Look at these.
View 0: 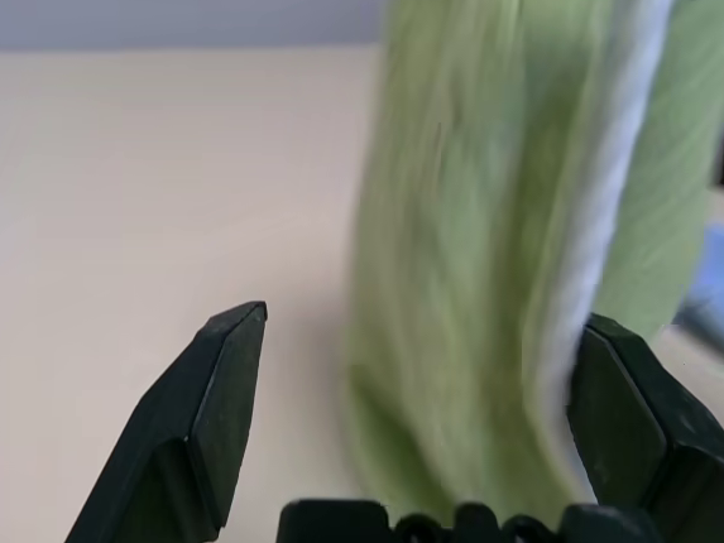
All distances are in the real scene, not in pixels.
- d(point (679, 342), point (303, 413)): 26.0 cm
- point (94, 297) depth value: 29.6 cm
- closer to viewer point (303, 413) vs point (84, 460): point (84, 460)
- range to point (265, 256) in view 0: 34.8 cm
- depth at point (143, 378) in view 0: 25.7 cm
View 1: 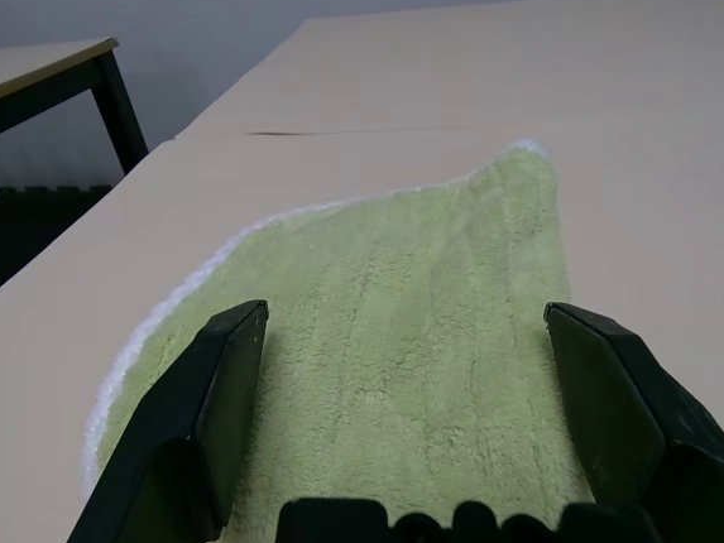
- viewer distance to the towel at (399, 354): 13.6 cm
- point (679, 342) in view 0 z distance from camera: 33.7 cm
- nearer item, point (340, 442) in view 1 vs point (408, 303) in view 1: point (340, 442) in view 1
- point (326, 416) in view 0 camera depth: 25.4 cm
